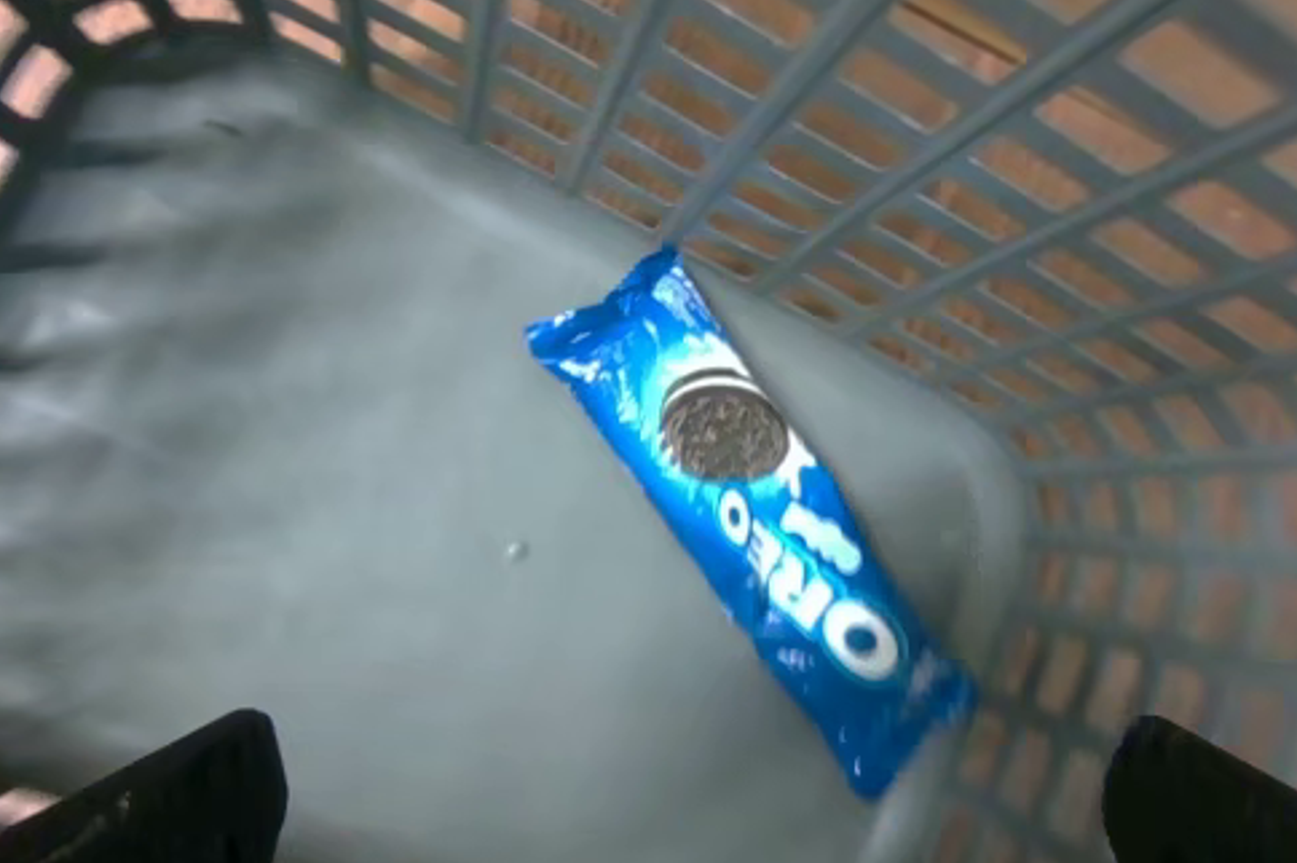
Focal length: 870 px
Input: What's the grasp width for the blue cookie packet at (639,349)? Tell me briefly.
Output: The blue cookie packet at (639,349): about 5.8 cm.
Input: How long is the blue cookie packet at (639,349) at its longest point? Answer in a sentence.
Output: I'd put the blue cookie packet at (639,349) at 19.1 cm.
